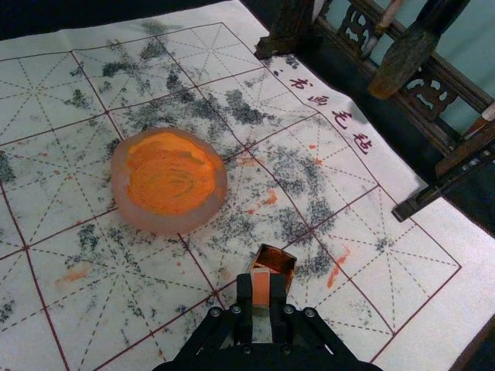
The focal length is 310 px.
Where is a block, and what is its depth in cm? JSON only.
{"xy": [261, 291], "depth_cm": 15.1}
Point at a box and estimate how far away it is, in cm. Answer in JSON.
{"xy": [281, 258], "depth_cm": 21.1}
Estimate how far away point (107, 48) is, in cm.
34.2
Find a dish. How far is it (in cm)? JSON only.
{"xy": [158, 223], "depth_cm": 23.1}
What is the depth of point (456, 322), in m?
0.241
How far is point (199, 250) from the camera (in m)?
0.237
